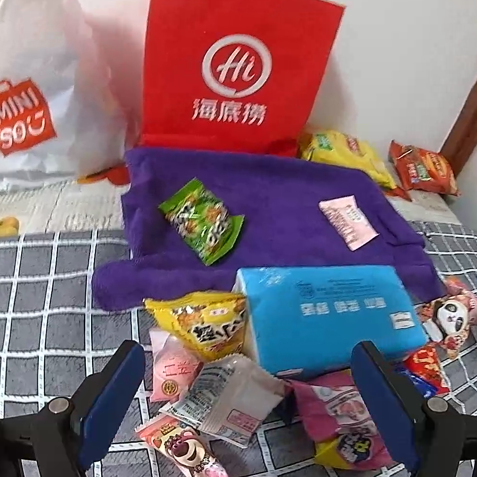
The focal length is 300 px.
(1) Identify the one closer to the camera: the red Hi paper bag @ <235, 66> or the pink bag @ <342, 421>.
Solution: the pink bag
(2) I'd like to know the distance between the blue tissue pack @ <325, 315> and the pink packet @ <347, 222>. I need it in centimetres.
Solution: 18.6 cm
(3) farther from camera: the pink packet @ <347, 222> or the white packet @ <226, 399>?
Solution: the pink packet
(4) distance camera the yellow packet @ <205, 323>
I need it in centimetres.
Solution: 18.5 cm
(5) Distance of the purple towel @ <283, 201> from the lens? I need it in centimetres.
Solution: 37.9 cm
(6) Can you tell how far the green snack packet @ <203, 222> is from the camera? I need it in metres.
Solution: 0.272 m
